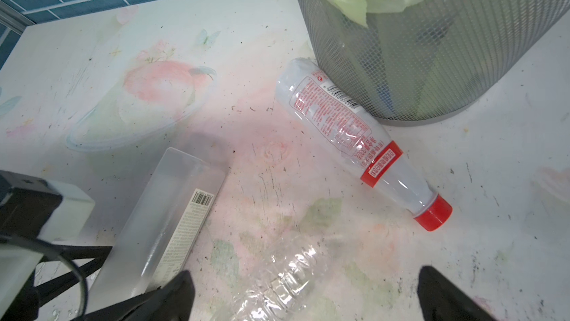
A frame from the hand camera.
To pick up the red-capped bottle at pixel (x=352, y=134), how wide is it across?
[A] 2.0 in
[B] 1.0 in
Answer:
A
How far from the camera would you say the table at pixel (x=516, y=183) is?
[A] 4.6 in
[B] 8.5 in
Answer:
B
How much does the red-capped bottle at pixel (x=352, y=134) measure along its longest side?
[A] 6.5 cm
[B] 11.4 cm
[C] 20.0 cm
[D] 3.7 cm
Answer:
C
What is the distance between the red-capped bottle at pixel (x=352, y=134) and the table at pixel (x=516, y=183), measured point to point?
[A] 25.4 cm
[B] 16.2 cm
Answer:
B
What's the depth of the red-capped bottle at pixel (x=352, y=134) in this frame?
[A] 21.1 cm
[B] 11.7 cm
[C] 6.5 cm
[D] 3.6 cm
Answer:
A
